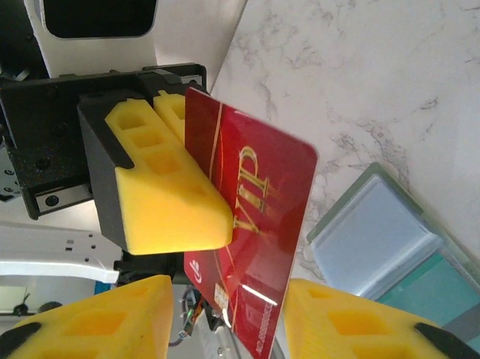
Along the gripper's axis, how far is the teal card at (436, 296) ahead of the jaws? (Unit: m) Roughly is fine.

0.08 m

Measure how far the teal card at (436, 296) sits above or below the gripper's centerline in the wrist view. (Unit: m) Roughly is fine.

Down by 0.09 m

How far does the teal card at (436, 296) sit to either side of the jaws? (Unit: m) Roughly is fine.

Right by 0.13 m

